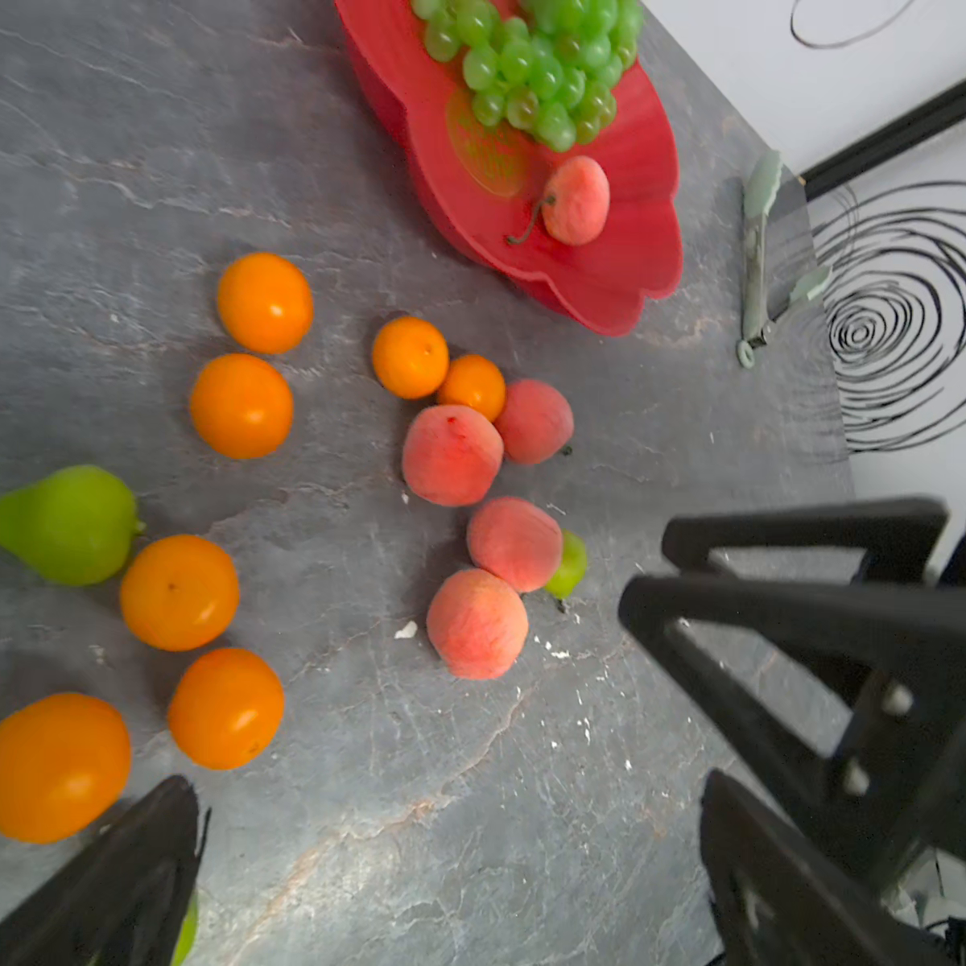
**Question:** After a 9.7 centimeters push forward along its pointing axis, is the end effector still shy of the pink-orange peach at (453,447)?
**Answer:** Yes.

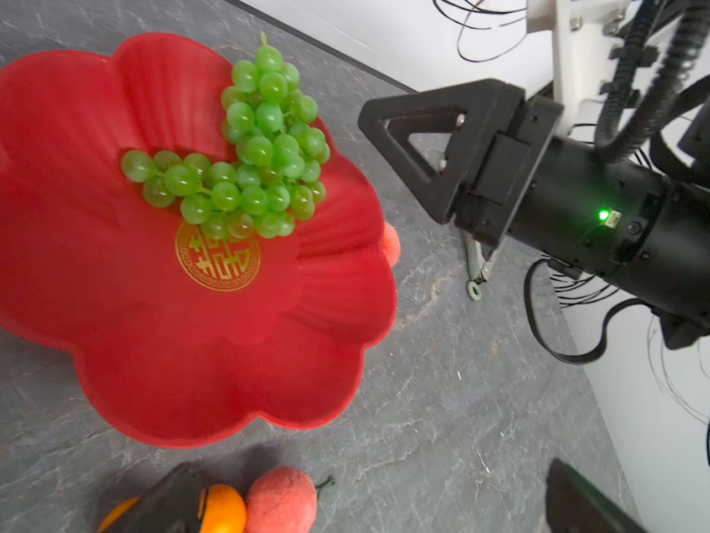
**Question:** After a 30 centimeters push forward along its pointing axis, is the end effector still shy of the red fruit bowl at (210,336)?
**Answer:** No.

